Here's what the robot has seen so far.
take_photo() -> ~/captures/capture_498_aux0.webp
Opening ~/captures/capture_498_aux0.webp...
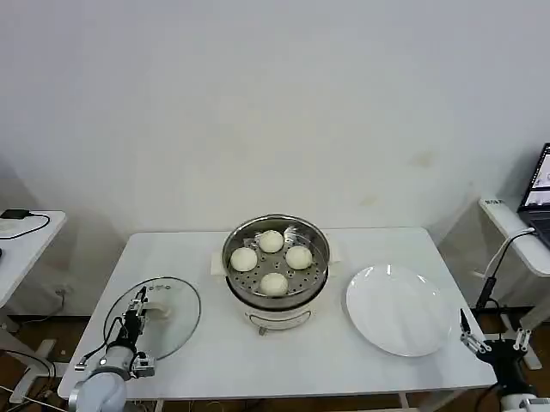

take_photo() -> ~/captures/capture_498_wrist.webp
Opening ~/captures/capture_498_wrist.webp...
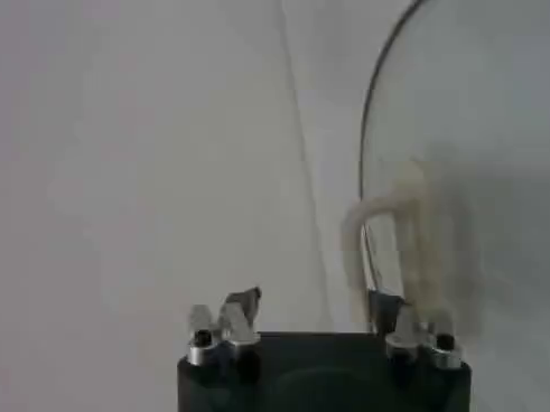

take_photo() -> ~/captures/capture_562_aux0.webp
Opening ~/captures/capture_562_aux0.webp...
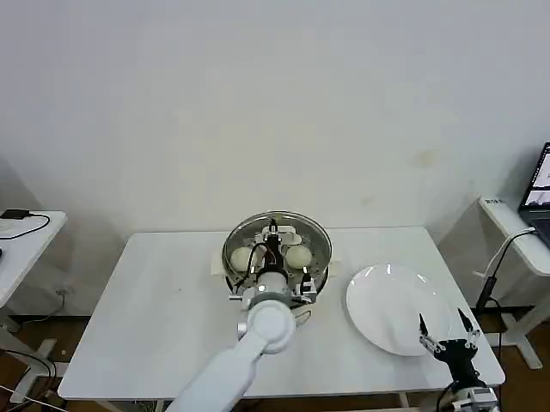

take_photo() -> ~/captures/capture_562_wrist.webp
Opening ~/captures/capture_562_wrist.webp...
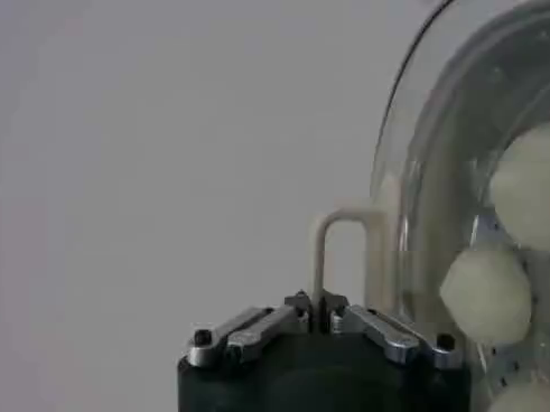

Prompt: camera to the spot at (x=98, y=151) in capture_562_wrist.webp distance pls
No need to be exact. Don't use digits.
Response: Forty-seven centimetres.

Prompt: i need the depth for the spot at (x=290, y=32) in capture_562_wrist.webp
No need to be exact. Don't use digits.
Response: Forty-six centimetres.

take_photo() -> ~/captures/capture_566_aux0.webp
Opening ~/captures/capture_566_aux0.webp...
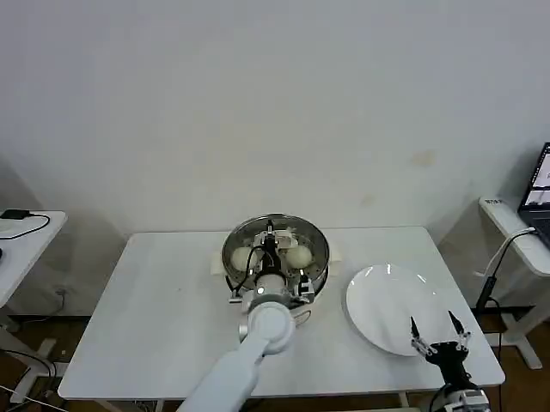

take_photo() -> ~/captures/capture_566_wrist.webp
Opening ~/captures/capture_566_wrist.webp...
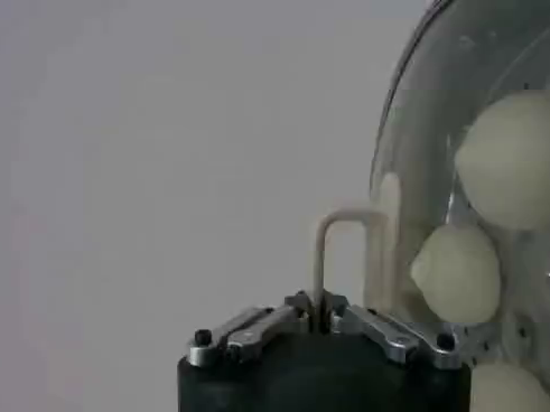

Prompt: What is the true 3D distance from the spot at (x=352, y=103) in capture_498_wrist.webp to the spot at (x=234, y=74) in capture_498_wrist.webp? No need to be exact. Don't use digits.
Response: Twenty-five centimetres.

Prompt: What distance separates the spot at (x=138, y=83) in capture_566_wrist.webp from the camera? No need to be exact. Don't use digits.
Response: Forty-five centimetres.

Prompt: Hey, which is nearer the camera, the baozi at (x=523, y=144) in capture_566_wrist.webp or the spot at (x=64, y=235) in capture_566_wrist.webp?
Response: The baozi at (x=523, y=144) in capture_566_wrist.webp.

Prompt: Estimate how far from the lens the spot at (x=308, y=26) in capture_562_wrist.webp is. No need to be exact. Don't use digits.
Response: Forty-six centimetres.

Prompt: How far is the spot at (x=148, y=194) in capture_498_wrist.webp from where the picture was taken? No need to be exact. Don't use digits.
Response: Fifty-four centimetres.

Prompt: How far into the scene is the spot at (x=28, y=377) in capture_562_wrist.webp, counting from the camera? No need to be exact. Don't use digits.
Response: Forty-nine centimetres.

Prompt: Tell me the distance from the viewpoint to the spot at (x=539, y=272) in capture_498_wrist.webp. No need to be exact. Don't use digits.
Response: Sixteen centimetres.

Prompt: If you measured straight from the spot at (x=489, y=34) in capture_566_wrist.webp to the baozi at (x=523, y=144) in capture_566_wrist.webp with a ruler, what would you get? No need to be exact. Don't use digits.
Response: Seven centimetres.

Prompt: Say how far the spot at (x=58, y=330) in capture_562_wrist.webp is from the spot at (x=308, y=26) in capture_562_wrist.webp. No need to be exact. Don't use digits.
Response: Fifty centimetres.

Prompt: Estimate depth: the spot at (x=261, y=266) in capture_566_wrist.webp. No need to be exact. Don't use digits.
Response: Forty-nine centimetres.

